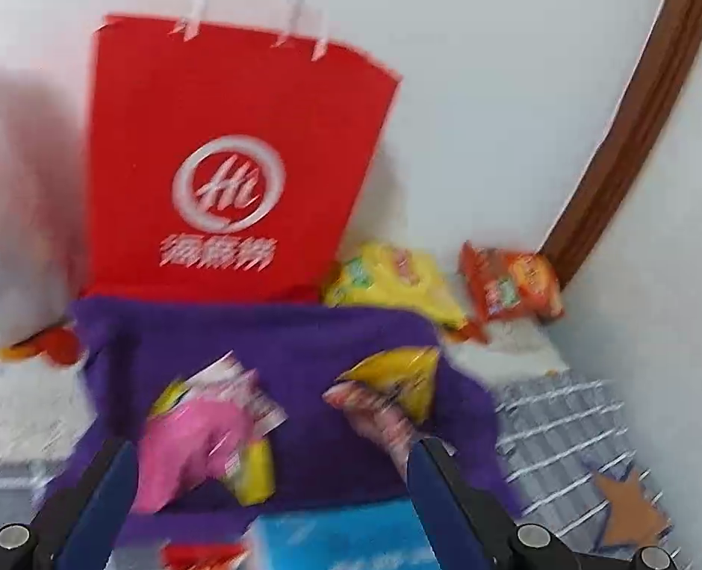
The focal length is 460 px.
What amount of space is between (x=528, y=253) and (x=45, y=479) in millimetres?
700

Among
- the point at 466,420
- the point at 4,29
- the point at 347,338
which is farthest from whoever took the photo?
the point at 347,338

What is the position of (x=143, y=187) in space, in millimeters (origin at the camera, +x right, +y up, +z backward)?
(-156, 78, -322)

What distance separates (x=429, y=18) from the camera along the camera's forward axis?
0.418 metres

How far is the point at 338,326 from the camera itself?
0.467 metres

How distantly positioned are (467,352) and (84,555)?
525mm

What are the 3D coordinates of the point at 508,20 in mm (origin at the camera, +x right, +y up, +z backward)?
(192, 303, -446)

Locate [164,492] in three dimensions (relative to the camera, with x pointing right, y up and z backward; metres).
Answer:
(-0.115, -0.132, -0.253)

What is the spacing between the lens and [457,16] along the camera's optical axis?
0.424 metres

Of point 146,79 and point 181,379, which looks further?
point 181,379

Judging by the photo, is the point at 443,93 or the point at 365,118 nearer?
the point at 365,118

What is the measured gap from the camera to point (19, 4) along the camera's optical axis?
0.831 ft

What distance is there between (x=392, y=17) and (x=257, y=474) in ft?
1.399

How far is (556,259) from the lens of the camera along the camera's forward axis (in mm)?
740

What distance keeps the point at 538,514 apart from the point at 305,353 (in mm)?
283

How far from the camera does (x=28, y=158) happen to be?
0.347m

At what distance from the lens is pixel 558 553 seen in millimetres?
68

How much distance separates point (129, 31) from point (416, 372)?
35.8cm

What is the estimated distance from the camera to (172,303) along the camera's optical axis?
15.51 inches

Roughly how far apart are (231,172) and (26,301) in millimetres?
204

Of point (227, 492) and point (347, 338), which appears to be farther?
point (347, 338)

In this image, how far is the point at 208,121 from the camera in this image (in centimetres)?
31.0

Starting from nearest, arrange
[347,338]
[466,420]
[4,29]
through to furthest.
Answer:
[4,29], [466,420], [347,338]
